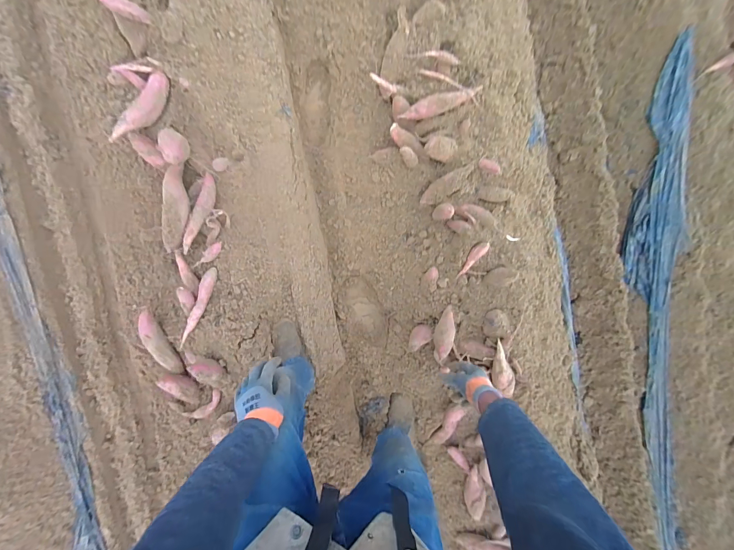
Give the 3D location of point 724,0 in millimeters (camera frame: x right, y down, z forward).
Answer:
(1466, -1128, 1424)

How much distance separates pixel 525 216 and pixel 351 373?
2.950 ft

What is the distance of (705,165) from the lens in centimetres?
143.5

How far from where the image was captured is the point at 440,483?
1.430 metres

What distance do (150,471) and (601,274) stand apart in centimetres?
196.4

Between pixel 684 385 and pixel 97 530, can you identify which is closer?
pixel 97 530

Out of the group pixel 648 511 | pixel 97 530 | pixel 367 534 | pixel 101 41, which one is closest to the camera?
pixel 367 534

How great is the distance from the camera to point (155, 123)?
1120 mm

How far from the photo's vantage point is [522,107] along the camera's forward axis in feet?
4.258

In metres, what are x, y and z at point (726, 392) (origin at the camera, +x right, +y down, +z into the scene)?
(1.518, 0.497, 1.465)

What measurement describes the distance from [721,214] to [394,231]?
1.357 meters

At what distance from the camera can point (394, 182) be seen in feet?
4.225

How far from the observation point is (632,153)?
1513mm

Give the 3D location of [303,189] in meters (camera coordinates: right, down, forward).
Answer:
(-0.232, -0.309, 1.257)

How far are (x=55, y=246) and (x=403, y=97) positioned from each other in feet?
4.415

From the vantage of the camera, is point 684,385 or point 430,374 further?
point 684,385

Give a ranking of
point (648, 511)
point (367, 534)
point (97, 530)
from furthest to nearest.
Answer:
point (648, 511) → point (97, 530) → point (367, 534)

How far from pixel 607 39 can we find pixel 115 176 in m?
2.064

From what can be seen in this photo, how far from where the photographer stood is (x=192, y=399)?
4.014 ft

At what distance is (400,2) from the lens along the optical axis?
121.3 centimetres

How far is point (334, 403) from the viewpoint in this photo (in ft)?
4.273

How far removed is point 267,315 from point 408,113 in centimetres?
84.0

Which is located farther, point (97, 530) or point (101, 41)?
point (97, 530)
